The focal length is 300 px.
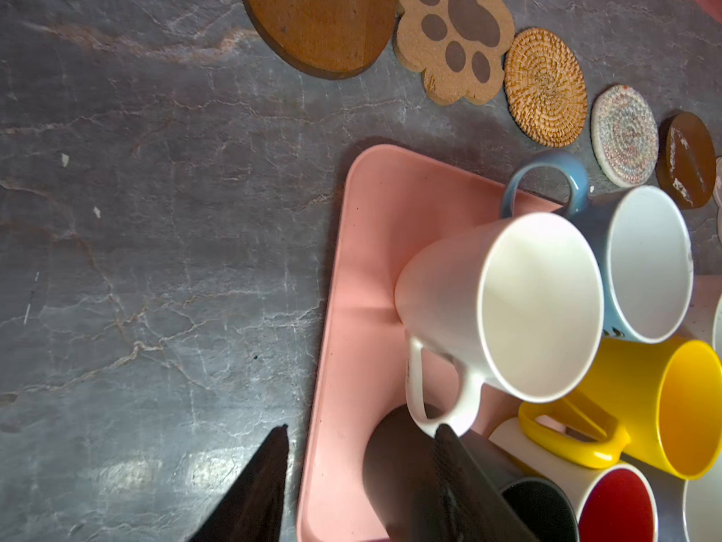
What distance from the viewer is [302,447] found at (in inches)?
8.02

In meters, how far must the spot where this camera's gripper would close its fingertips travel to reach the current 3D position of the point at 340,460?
0.136

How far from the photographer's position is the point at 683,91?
1.270 feet

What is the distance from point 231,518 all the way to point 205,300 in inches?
5.68

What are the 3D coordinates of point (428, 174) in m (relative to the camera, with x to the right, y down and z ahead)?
(0.053, -0.071, 0.240)

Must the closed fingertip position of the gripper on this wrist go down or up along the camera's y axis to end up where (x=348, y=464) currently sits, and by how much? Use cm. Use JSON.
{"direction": "down", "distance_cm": 7.4}

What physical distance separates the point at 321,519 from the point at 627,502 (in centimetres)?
21.0

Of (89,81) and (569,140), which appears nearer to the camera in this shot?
(89,81)

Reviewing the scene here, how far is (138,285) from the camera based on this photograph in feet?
0.571

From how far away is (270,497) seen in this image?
0.077 m

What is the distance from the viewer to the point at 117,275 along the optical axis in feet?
0.560

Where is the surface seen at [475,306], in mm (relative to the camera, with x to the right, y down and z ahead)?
(49, 14, 130)

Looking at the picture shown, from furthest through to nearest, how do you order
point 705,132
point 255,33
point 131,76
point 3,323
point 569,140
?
point 705,132
point 569,140
point 255,33
point 131,76
point 3,323

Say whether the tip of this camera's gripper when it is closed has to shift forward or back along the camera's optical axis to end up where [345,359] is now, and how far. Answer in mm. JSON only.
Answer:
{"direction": "forward", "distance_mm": 118}

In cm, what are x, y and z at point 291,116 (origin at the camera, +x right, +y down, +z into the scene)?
(-4.7, -9.9, 20.8)

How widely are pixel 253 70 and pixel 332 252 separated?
0.403 ft

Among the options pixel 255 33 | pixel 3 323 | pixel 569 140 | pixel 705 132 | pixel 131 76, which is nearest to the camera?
pixel 3 323

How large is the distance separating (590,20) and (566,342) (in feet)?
1.168

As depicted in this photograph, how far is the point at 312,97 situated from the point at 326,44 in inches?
1.28

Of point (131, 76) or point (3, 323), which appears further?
point (131, 76)

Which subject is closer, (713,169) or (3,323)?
(3,323)

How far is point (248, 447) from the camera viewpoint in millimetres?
192

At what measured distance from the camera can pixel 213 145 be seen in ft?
0.623

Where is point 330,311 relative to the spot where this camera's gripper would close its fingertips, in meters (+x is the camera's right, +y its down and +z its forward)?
(-0.020, -0.025, 0.111)

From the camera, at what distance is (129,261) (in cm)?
17.3

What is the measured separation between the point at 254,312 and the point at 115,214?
0.091 metres

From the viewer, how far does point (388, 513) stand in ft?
0.587
